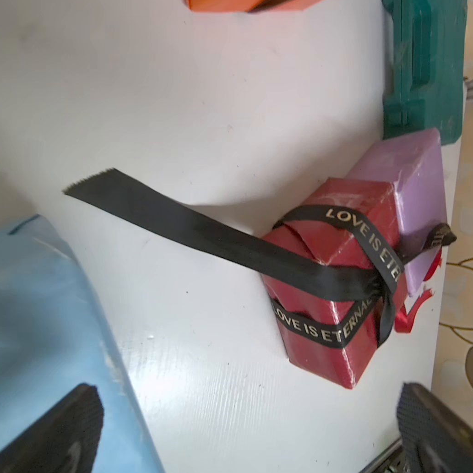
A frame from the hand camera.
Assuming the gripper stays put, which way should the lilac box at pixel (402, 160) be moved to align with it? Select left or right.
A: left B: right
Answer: A
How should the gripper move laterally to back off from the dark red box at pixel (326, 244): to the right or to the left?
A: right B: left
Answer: B
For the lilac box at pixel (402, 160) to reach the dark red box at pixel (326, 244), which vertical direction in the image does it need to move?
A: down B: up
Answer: A
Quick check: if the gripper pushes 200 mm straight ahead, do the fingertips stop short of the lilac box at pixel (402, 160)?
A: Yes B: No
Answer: A
